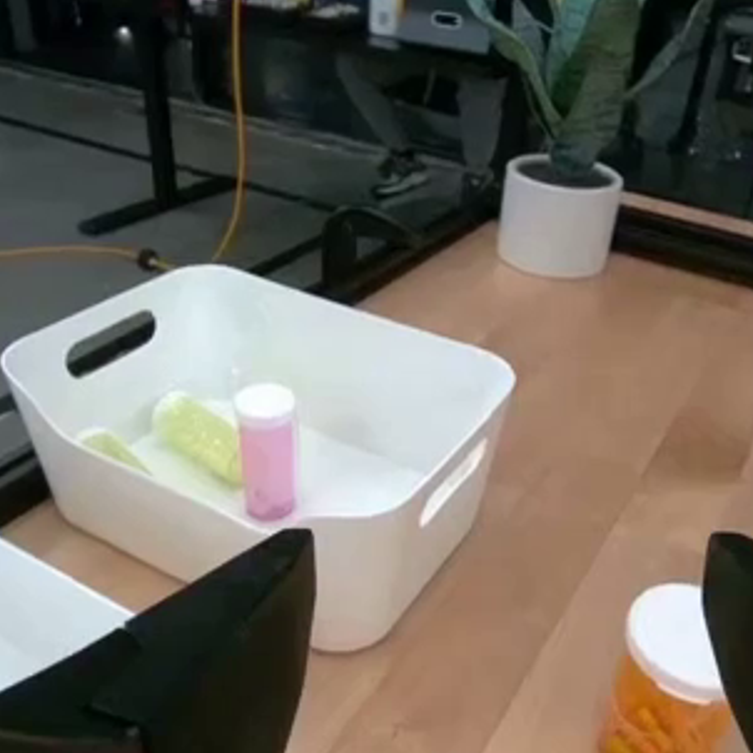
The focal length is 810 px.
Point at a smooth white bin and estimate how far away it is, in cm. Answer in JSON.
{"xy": [400, 390], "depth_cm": 40.2}
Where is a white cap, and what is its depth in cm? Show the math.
Location: (666, 627)
Opposite edges: (658, 586), (682, 698)
Size in pixels = √((682 − 658)² + (698 − 586)²) = 115 px
Physical size ≈ 3.8 cm
Distance from the camera = focal length × physical size ÷ size in pixels = 810 × 3.8 ÷ 115 = 26.8 cm
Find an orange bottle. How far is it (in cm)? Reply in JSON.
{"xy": [666, 726], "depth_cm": 26.0}
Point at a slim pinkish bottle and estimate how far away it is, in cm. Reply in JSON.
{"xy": [268, 405], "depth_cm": 34.6}
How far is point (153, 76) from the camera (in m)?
2.73
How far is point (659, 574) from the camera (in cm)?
37.8
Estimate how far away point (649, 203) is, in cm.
79.7
